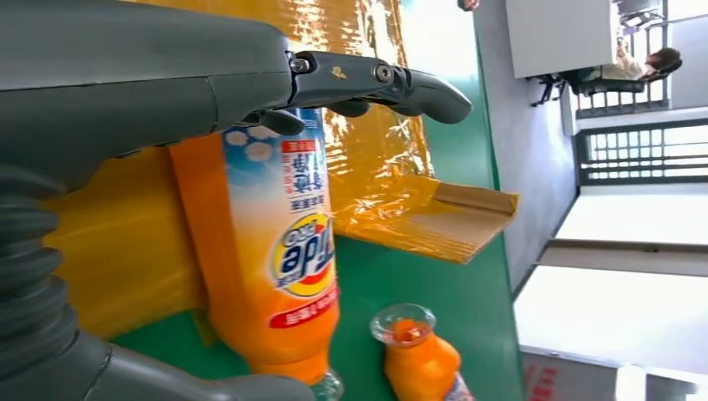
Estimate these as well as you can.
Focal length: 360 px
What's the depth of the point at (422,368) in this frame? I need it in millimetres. 462 mm or so.
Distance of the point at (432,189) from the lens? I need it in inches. Estimated at 18.9 in.
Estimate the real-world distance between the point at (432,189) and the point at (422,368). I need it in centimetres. Somewhere around 23.2 cm.
